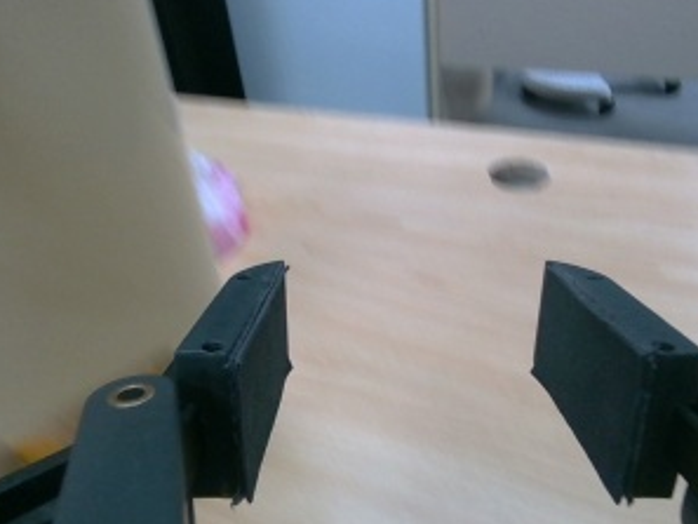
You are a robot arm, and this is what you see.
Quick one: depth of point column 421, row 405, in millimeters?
The camera sees point column 421, row 405 at a depth of 253 mm.

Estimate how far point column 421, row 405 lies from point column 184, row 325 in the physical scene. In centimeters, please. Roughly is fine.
Straight-line distance, point column 184, row 325 to point column 421, row 405: 12 cm.

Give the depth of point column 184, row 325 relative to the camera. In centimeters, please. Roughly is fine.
The distance between the lens and point column 184, row 325 is 20 cm.

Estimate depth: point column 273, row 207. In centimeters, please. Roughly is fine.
Along the camera's viewing axis, point column 273, row 207 is 43 cm out.

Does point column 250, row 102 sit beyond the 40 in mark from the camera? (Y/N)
Y

